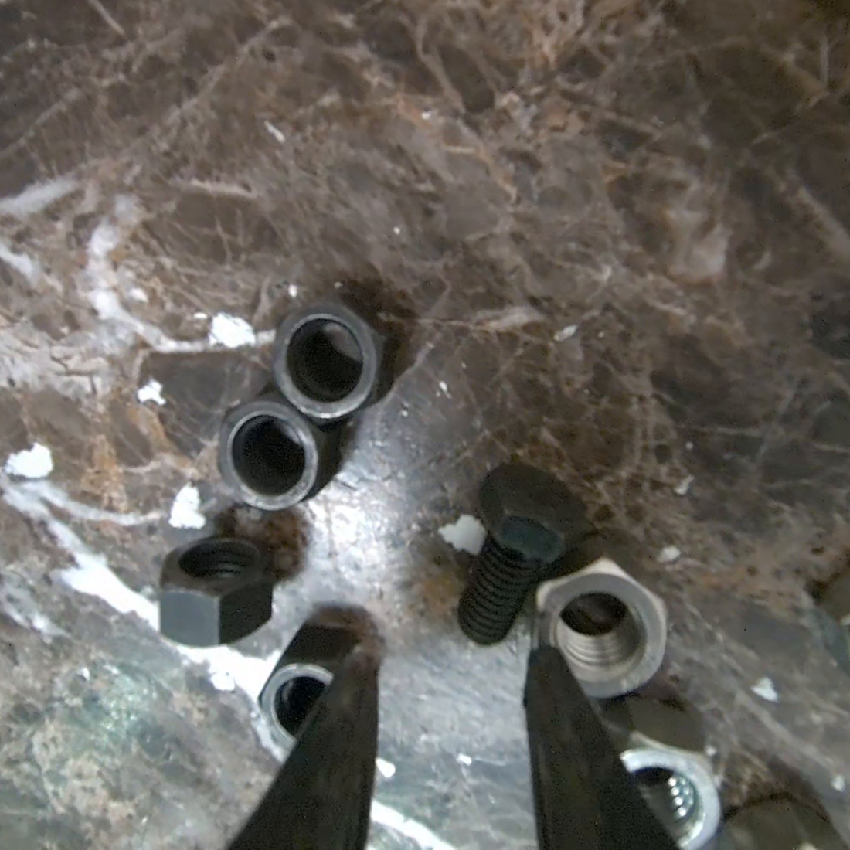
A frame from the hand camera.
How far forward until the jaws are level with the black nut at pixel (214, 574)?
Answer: 1.3 centimeters
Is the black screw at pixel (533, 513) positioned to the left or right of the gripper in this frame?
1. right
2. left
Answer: 1
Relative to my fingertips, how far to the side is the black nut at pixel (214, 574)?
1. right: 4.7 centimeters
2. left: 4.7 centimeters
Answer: 2
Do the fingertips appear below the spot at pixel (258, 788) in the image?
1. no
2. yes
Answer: 1
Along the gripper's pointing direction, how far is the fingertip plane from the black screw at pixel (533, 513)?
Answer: 0.8 centimeters
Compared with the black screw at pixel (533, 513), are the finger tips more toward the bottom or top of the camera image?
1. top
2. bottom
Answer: 2
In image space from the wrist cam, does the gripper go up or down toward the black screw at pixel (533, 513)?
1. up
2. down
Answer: 1
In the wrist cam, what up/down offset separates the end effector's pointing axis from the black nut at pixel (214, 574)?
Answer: Up: 1.1 centimeters
